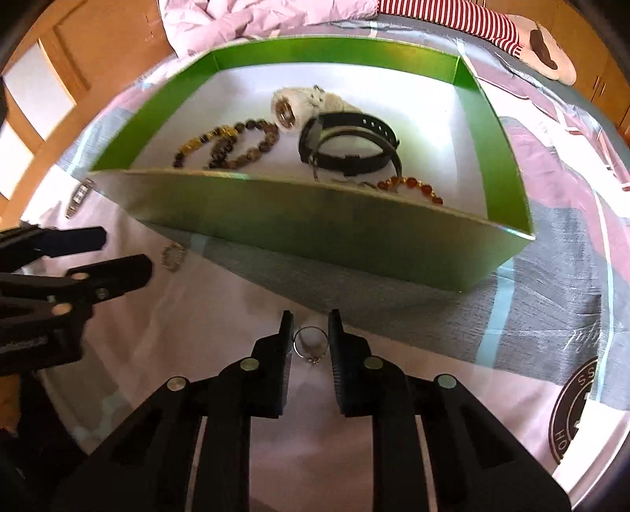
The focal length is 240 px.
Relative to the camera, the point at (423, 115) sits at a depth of 192 mm.
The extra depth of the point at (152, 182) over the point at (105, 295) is 26 mm.
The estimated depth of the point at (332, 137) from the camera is 155 mm.
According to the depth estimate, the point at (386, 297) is 132 mm from the camera.
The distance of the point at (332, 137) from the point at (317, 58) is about 123 mm.
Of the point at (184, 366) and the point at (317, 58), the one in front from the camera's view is the point at (184, 366).
